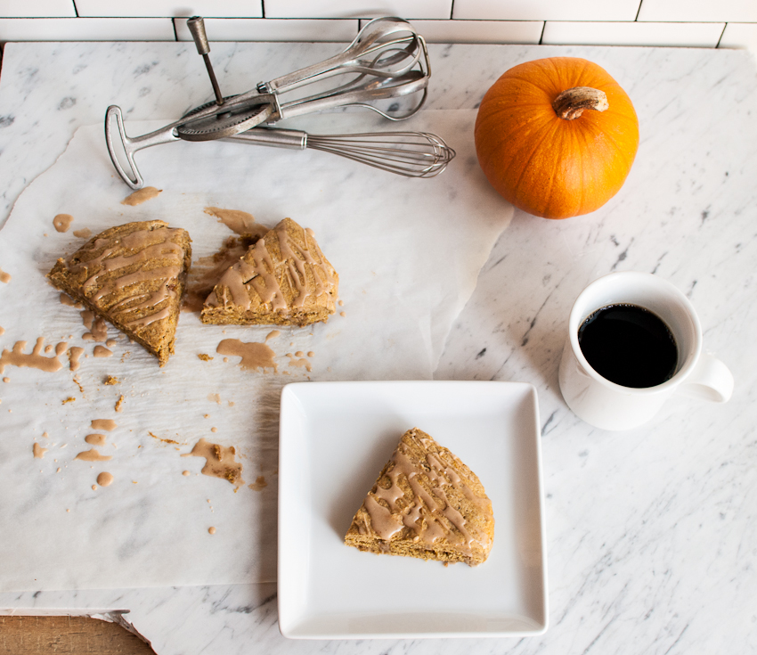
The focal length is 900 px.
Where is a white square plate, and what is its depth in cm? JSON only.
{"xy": [350, 470], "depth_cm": 65.4}
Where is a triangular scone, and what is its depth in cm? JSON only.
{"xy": [425, 506], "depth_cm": 62.4}
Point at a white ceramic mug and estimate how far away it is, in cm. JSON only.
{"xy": [632, 400], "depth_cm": 60.2}
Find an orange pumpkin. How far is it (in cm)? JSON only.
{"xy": [557, 137], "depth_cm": 63.9}
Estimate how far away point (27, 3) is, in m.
0.725
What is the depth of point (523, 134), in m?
0.647
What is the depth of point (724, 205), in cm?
71.6
